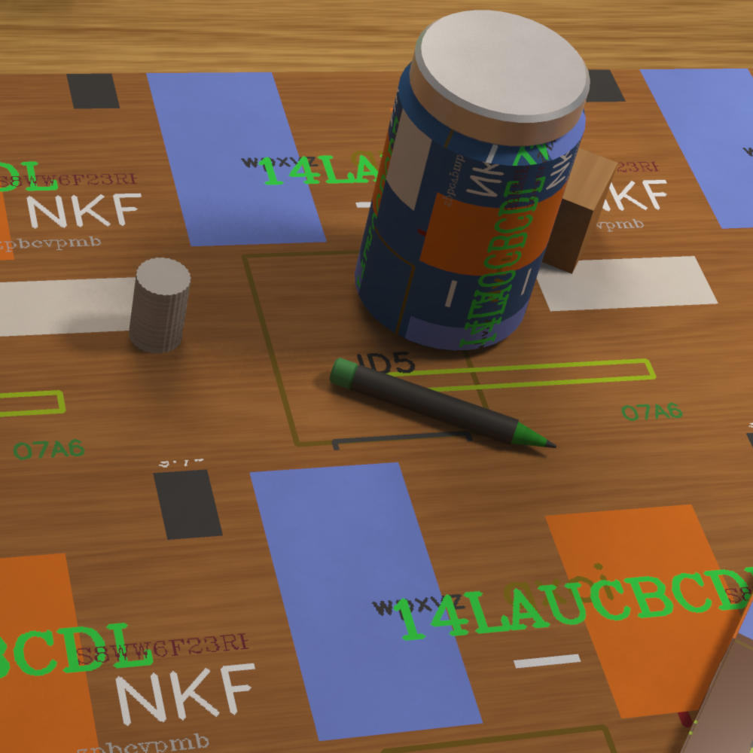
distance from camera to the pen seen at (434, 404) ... 77.5 cm
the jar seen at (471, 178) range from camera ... 73.9 cm
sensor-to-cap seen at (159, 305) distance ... 76.2 cm
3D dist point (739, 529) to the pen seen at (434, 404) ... 12.8 cm
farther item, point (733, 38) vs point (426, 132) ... point (733, 38)
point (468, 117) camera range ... 72.5 cm
